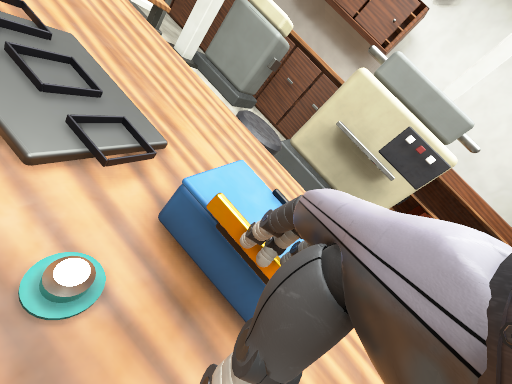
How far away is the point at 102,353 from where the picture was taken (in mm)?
166

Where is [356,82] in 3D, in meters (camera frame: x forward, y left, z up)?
(2.533, -1.126, 1.227)

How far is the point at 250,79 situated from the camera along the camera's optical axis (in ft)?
10.625

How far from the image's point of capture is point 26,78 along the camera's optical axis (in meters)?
0.263

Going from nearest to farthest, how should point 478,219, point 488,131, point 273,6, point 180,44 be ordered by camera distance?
point 273,6, point 180,44, point 478,219, point 488,131

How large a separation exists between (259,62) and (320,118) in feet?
3.898

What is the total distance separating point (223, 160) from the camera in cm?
47.1

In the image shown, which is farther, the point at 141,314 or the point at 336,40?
the point at 336,40

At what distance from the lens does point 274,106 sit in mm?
3960

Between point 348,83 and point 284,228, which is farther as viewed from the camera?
point 348,83

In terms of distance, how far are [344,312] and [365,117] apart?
2941 mm

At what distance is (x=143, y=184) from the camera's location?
292mm

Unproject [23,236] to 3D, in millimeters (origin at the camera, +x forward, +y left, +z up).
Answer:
(180, 185, -35)

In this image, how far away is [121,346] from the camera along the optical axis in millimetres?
176

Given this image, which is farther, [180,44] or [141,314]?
[180,44]

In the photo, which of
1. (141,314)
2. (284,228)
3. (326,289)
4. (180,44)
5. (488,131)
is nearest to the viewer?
(326,289)

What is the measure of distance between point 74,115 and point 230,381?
307mm

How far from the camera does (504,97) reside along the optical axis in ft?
11.165

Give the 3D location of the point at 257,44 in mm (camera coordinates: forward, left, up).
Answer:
(3032, -20, 1978)

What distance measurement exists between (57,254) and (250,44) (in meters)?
3.540

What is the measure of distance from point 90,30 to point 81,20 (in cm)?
3.0

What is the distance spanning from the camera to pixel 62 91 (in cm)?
28.0

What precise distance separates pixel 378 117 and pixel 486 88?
8.033ft
